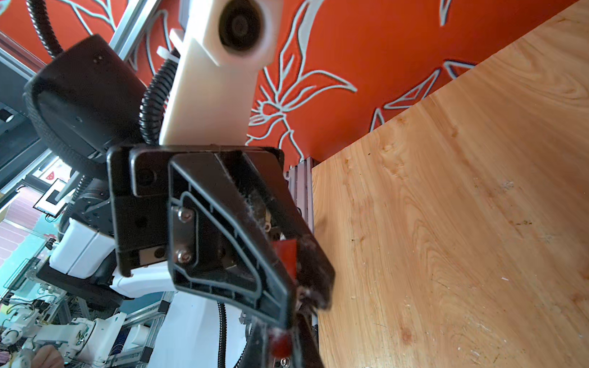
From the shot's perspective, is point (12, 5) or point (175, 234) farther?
point (12, 5)

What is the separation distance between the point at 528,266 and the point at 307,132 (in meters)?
0.418

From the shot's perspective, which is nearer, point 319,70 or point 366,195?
point 366,195

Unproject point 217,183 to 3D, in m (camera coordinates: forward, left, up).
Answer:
(0.099, 0.032, 0.000)

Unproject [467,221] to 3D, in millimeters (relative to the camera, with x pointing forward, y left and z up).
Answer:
(295, -202, -42)

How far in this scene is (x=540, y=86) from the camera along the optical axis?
32.9cm

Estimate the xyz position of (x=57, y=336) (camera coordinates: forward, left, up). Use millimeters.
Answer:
(673, 708, -429)

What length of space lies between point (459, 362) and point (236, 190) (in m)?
0.269

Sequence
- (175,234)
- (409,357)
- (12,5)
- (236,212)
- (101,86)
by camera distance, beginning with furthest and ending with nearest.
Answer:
(12,5)
(409,357)
(101,86)
(175,234)
(236,212)

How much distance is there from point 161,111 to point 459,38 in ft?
1.683

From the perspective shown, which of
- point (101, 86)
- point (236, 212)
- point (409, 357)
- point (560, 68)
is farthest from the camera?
point (560, 68)

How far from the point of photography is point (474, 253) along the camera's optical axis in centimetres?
27.2

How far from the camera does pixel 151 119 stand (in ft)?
0.425

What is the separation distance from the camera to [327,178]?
514 millimetres

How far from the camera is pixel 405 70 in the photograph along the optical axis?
0.476m

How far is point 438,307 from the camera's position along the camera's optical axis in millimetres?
266

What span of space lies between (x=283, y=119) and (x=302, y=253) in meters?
0.479

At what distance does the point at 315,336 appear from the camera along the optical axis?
33.6 cm

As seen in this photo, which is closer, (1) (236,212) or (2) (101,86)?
(1) (236,212)

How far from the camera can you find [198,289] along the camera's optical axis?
0.362 feet

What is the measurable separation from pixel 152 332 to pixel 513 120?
2.849 ft

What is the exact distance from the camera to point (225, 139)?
0.136m

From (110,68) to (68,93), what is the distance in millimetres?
28
